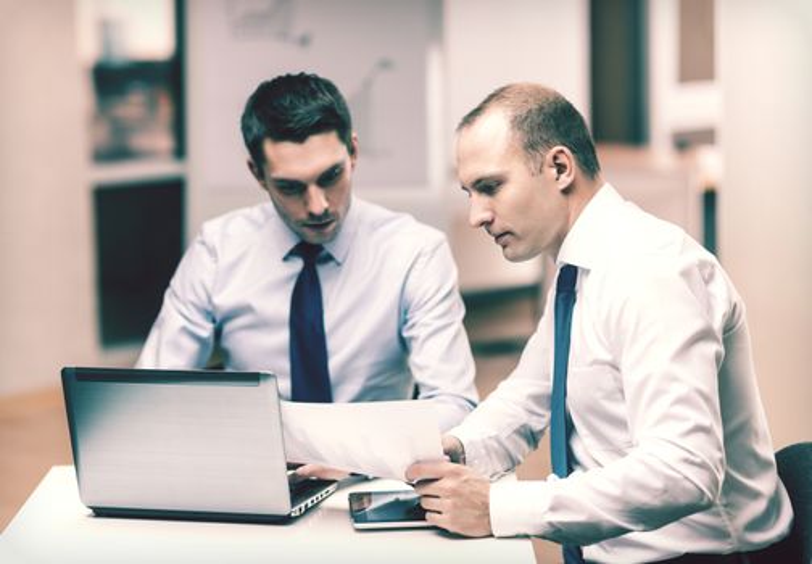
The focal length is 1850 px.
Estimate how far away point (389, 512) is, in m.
2.480
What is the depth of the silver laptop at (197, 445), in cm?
245.6
